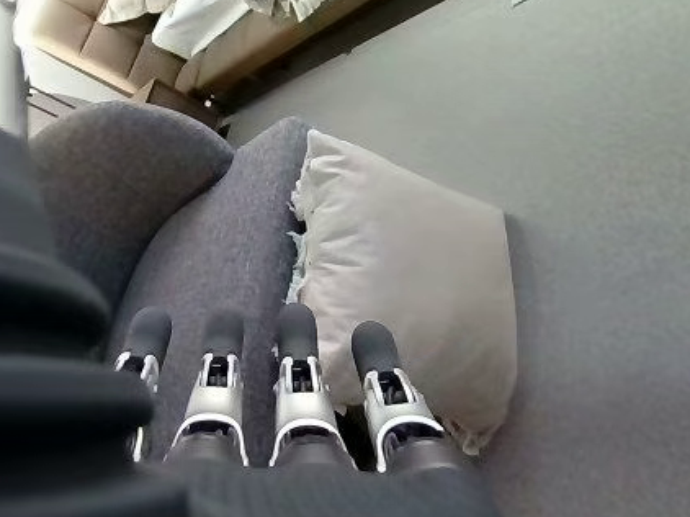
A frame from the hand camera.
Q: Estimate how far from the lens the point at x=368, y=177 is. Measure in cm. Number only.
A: 69.4
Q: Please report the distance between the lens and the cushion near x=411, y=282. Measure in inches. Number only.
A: 25.7
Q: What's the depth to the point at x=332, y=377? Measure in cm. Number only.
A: 59.6
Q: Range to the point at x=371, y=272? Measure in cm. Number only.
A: 63.9
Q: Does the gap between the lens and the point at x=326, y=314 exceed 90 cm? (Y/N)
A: N
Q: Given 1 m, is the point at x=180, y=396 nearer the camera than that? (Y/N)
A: Y
